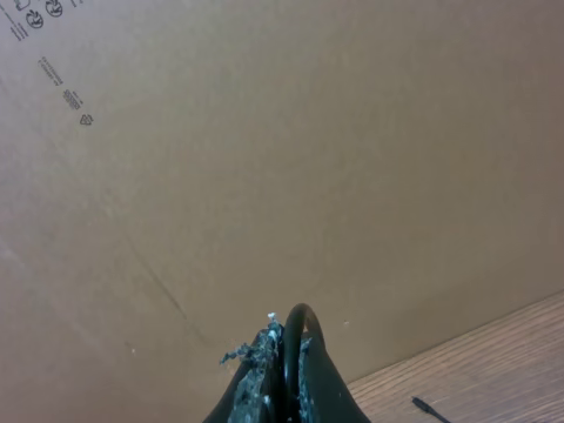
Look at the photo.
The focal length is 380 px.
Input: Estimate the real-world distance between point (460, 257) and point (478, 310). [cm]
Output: Measured point to point, point (460, 257) and point (478, 310) are 10.3 cm apart.
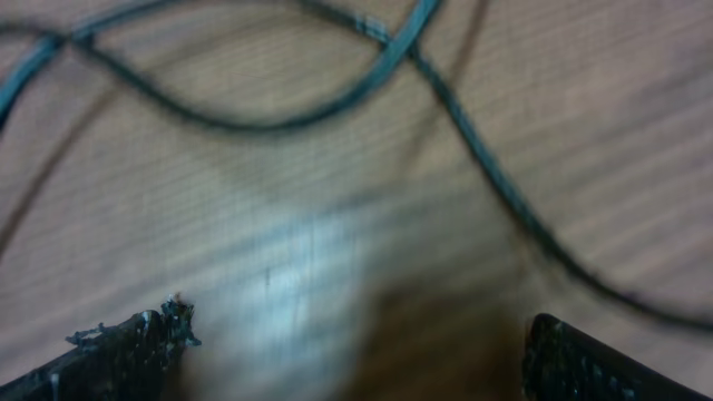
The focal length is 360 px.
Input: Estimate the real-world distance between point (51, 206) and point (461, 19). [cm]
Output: Measured point to point, point (51, 206) and point (461, 19) are 14.6 cm apart.
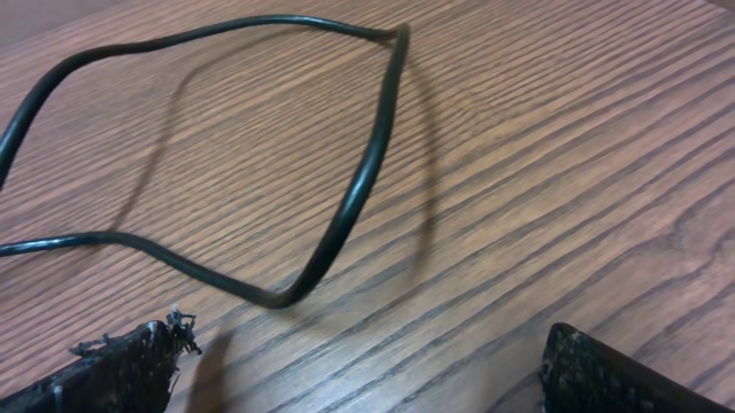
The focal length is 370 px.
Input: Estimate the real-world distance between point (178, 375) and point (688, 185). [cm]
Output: Measured point to point, point (178, 375) and point (688, 185) are 17.1 cm apart.
